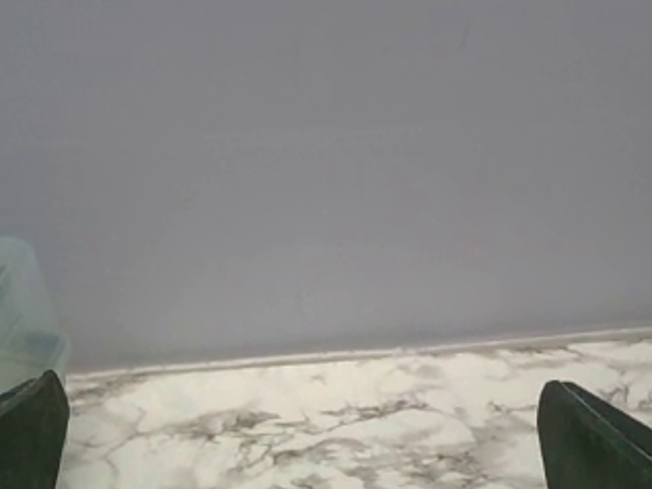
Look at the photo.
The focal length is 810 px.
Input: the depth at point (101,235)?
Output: In this image, the depth of point (101,235) is roughly 71.8 cm.
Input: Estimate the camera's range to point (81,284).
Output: Along the camera's viewing axis, point (81,284) is 74.1 cm out.
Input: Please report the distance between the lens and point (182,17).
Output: The camera's distance to point (182,17) comes out to 63.2 cm.
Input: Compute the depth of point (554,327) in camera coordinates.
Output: From the viewpoint of this photo, point (554,327) is 88.0 cm away.
